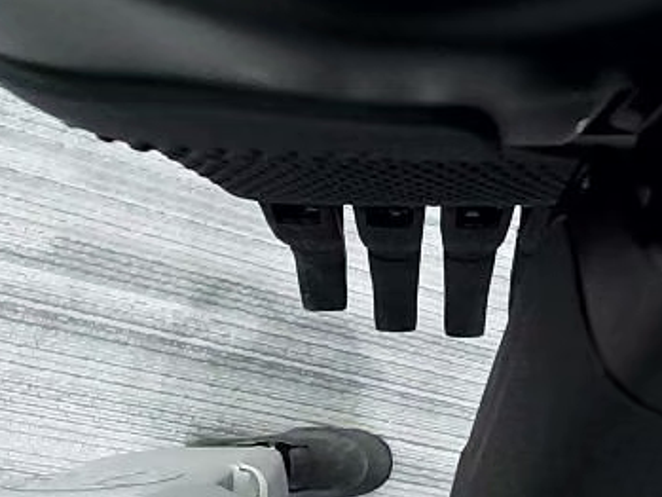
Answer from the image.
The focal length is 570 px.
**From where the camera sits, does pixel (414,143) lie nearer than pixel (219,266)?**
yes

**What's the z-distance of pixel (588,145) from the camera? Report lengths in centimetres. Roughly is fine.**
It's about 6 cm away.

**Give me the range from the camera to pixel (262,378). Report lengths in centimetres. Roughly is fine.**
Its depth is about 54 cm.

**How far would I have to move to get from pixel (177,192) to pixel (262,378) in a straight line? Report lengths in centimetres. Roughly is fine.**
18 cm

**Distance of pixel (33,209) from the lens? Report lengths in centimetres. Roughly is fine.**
That's 56 cm.

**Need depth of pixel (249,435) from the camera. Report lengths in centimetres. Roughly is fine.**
53 cm or so.

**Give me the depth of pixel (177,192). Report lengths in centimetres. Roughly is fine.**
Close to 56 cm.

